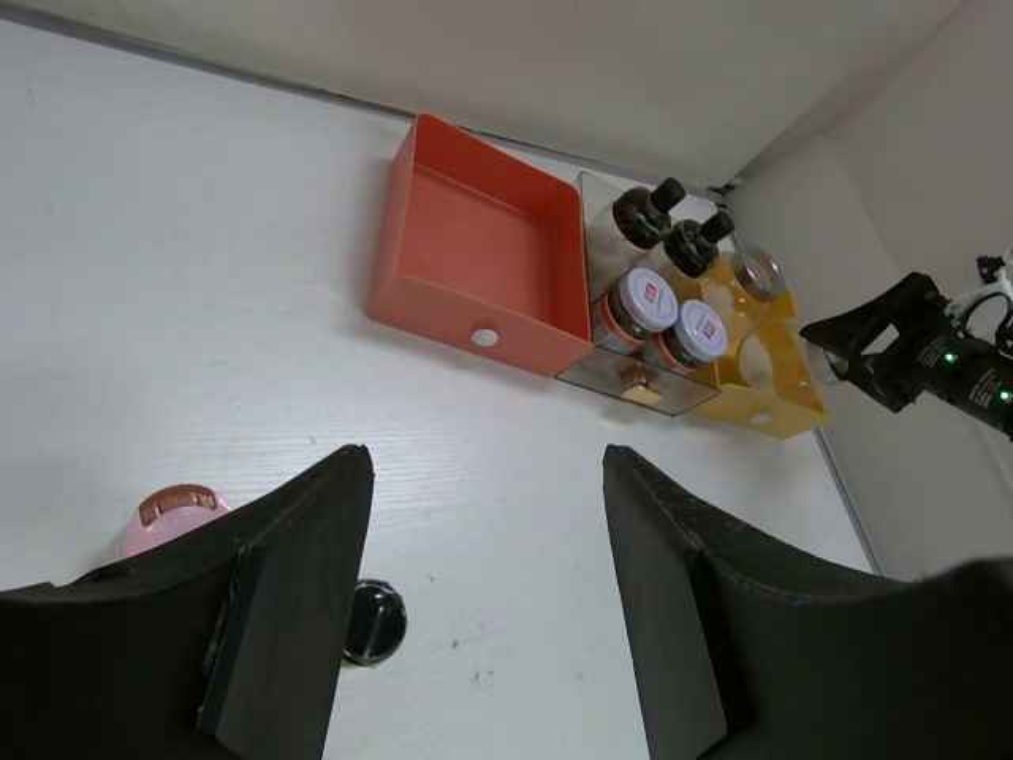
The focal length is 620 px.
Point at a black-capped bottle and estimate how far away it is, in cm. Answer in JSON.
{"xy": [379, 621], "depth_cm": 30.3}
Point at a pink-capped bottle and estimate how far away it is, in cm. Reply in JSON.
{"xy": [171, 513], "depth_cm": 27.1}
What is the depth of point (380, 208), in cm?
55.9
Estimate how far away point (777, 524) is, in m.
0.676
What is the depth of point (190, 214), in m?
0.454
